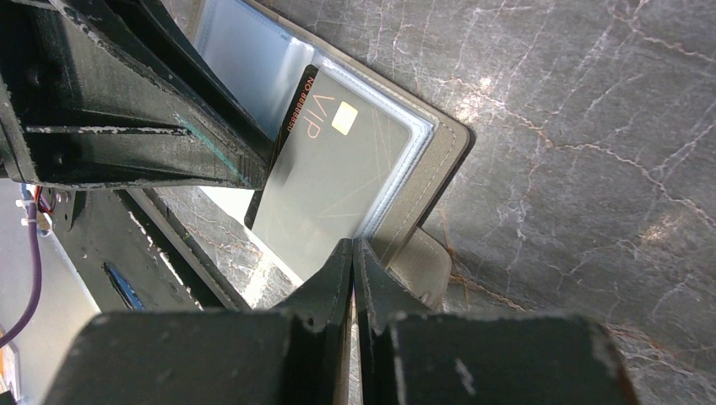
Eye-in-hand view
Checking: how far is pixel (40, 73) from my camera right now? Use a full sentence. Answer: From the viewpoint of this photo, pixel (40, 73) is 12.0 centimetres away.
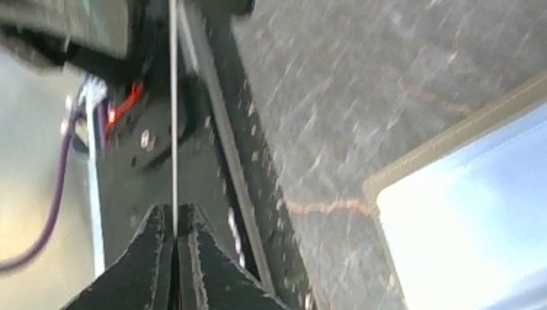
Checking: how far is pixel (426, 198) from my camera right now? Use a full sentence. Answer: From the viewpoint of this photo, pixel (426, 198) is 27.6 centimetres away.
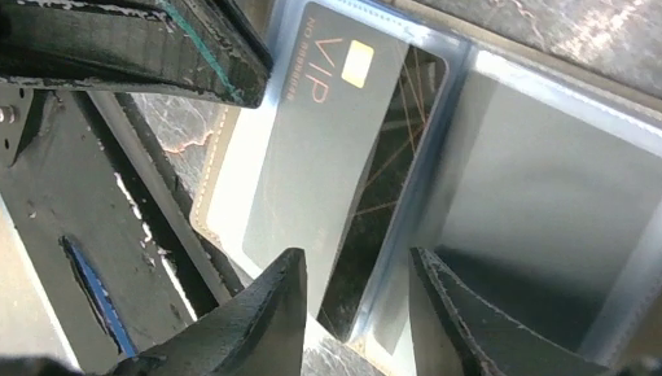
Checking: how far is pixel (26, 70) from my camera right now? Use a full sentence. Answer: From the viewpoint of this photo, pixel (26, 70) is 15.4 centimetres away.
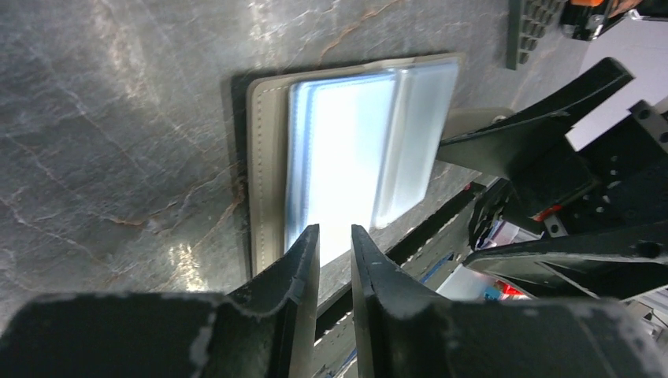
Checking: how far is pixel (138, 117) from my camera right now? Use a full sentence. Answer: From the viewpoint of this photo, pixel (138, 117) is 9.4 centimetres away.
